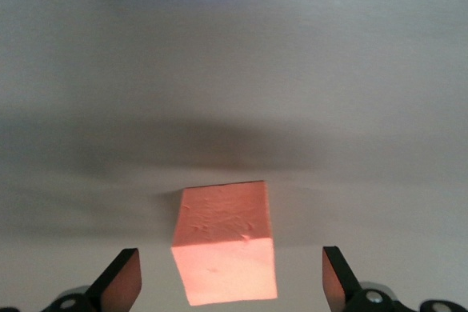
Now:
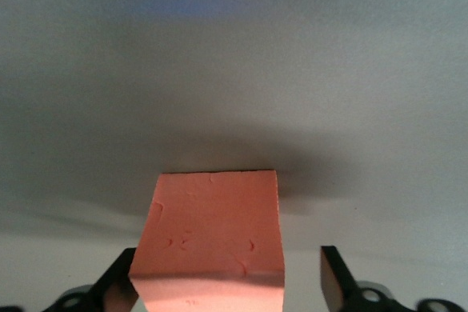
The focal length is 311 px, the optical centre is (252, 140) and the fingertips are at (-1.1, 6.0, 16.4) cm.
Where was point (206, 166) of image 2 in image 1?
[214, 179]
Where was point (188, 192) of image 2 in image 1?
[205, 198]
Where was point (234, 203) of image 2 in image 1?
[236, 202]
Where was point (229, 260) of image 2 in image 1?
[235, 236]
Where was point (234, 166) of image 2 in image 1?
[234, 178]
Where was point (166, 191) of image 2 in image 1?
[190, 199]
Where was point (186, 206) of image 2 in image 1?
[205, 206]
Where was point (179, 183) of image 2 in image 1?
[198, 193]
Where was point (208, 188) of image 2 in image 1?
[219, 195]
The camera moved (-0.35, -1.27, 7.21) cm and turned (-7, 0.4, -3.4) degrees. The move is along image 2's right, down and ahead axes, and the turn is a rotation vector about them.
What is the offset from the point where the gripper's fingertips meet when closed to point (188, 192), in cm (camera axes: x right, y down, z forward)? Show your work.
In image 1: (205, 198)
Lens distortion: small
Corrected for the turn = (205, 198) rotated by (7, -0.4, 3.4) degrees = (201, 157)
Parallax in y = 157 - 192 = -35 px
Pixels from centre = 157 - 140 = 17 px
Depth = (focal length · move down - pixels from centre · move ahead) / parallax = (311 · (-1.27) - 17 · 7.21) / (-35) = (-394.97 - 122.57) / (-35) = -517.54 / (-35) = 14.8 cm
Right of the camera = (x - centre x) · depth / focal length = (188 - 252) · 14.8 / 311 = -3.0 cm
Down from the camera = (y - centre y) · depth / focal length = (192 - 140) · 14.8 / 311 = 2.5 cm
From the fingertips = (right, down, depth) - fingertips = (-3.0, 2.5, 14.8) - (-1.1, 6.0, 16.4) = (-1.9, -3.5, -1.6) cm
Would closing now pinch that exact spot? no
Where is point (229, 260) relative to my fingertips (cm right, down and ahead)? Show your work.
In image 1: (235, 236)
Lens distortion: small
Corrected for the turn = (235, 236) rotated by (7, -0.4, 3.4) degrees = (229, 195)
Parallax in y = 195 - 260 = -65 px
Pixels from centre = 195 - 140 = 55 px
Depth = (focal length · move down - pixels from centre · move ahead) / parallax = (311 · (-1.27) - 55 · 7.21) / (-65) = (-394.97 - 396.55) / (-65) = -791.52 / (-65) = 12.2 cm
Right of the camera = (x - centre x) · depth / focal length = (229 - 252) · 12.2 / 311 = -0.9 cm
Down from the camera = (y - centre y) · depth / focal length = (260 - 140) · 12.2 / 311 = 4.7 cm
From the fingertips = (right, down, depth) - fingertips = (-0.9, 4.7, 12.2) - (-1.1, 6.0, 16.4) = (0.2, -1.3, -4.2) cm
Would closing now pinch that exact spot? maybe
